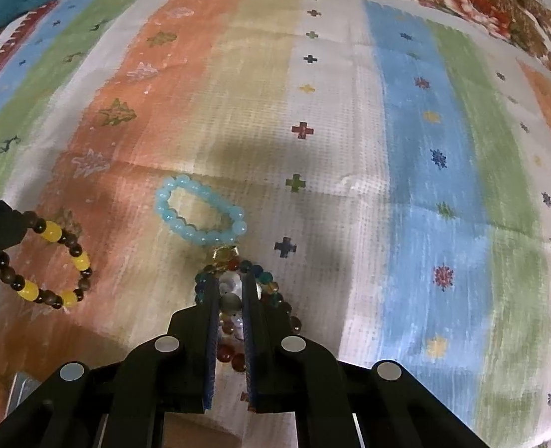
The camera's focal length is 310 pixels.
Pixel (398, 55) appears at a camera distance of 33.7 cm.
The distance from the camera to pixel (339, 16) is 36.5 cm.
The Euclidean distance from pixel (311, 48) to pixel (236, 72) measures 10.3 cm.
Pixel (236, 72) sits 30.1 cm from the camera.
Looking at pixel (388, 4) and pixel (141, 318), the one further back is pixel (388, 4).
